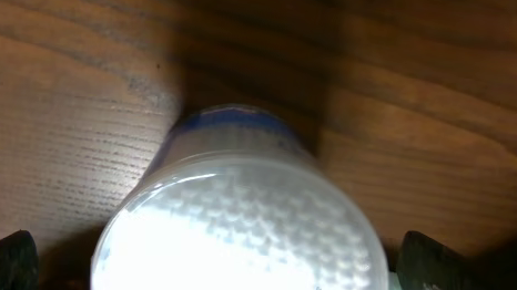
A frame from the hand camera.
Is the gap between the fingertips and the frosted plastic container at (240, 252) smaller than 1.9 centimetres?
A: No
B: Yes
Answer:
B
